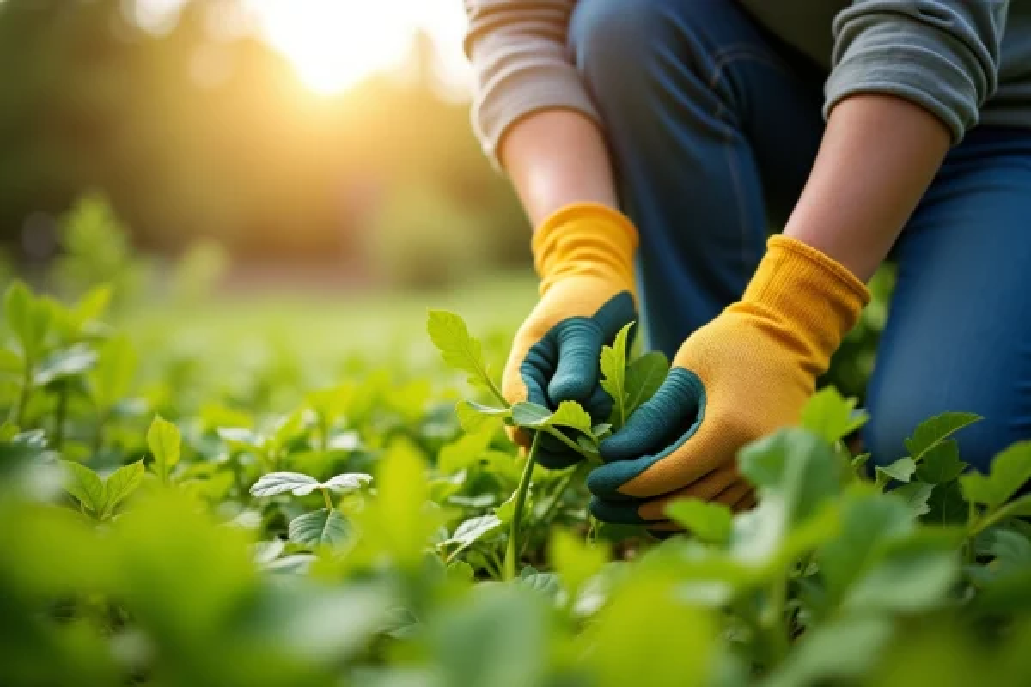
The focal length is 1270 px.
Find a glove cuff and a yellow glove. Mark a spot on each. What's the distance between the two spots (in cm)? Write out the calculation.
Glove cuff: at (805, 297), depth ≈ 89.1 cm
Yellow glove: at (729, 390), depth ≈ 84.0 cm
Difference in the image plane ≈ 8.8 cm
Depth difference = 89.1 - 84.0 = 5.1 cm
Total distance = sqrt(difference in the image plane^2 + depth difference^2) = sqrt(8.8^2 + 5.1^2) = 10.2 cm
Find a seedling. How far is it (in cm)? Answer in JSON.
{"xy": [540, 414], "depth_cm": 75.3}
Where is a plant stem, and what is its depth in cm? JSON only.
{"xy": [519, 510], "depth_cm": 76.8}
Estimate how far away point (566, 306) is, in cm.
95.4
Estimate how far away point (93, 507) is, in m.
0.755
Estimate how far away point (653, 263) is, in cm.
118.3
